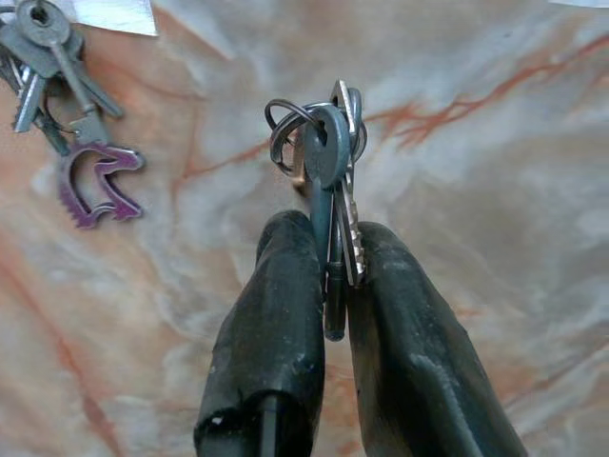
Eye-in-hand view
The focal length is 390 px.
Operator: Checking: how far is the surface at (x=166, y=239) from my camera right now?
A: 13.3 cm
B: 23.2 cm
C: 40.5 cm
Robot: B: 23.2 cm
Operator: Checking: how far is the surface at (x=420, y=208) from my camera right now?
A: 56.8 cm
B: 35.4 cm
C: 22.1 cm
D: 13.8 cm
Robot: C: 22.1 cm
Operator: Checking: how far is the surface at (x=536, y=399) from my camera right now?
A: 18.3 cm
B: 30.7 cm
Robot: B: 30.7 cm
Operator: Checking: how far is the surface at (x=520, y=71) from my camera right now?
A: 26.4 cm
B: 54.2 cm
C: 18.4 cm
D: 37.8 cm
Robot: C: 18.4 cm
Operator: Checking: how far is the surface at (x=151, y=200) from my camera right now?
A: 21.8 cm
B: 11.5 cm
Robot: A: 21.8 cm
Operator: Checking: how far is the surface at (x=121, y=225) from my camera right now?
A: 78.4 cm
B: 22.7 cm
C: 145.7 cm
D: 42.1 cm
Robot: B: 22.7 cm
